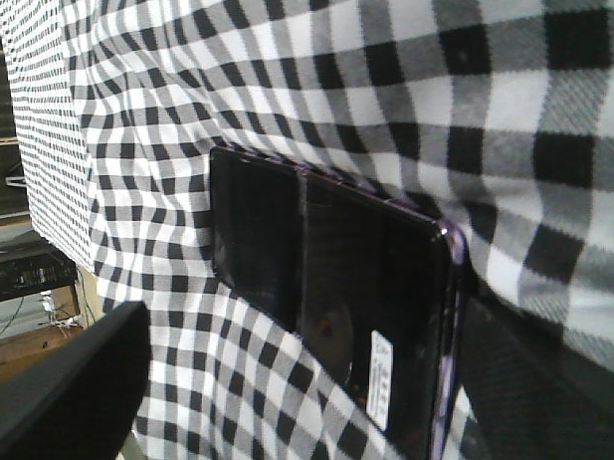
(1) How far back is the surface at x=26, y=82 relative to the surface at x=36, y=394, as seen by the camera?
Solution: 92.3cm
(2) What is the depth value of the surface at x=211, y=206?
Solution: 26.2cm
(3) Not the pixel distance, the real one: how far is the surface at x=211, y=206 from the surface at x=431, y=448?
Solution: 16.2cm
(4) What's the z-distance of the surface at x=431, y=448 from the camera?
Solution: 14.7cm
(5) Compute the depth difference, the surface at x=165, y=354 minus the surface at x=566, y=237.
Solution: 20.3cm
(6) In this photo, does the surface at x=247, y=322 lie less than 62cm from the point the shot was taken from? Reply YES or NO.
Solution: YES
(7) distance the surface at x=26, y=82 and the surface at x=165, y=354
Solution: 93.3cm
